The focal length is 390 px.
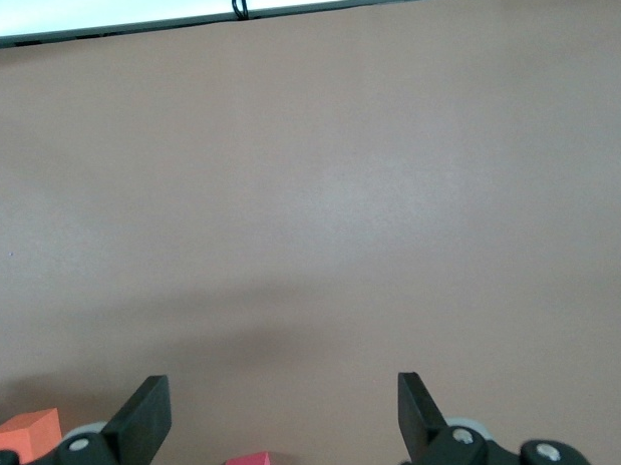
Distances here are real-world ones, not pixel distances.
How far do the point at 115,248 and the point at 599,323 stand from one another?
0.713m

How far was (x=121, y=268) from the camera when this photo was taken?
563mm

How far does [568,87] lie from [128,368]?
762 mm

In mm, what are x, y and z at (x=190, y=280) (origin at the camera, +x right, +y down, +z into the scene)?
(-175, 69, 562)

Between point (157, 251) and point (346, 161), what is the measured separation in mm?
305

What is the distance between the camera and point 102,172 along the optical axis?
0.565m

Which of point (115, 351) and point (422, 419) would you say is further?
point (115, 351)

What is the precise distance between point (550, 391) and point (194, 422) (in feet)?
1.706

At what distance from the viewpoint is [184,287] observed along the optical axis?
562 millimetres

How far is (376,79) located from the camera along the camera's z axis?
22.30 inches

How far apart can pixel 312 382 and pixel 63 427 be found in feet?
1.214

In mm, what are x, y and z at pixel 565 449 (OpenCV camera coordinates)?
(63, 54, 94)

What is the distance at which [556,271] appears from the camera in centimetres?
56.0

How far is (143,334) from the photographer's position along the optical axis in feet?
1.838

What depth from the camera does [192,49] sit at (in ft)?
1.864

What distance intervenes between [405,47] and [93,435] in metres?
0.599

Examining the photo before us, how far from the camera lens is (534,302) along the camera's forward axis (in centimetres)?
56.0

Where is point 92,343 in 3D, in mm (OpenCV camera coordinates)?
(-318, 162, 560)

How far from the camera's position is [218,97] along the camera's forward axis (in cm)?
56.7
